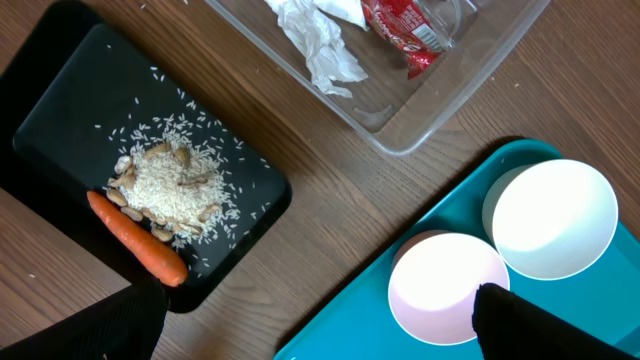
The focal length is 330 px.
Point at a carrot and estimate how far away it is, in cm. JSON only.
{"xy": [161, 260], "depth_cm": 32.9}
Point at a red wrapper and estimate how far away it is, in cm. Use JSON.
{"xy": [396, 19], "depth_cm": 29.2}
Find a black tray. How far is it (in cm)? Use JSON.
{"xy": [76, 78], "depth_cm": 31.7}
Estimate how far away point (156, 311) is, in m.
0.09
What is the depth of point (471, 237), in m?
0.30
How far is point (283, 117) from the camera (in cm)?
33.2
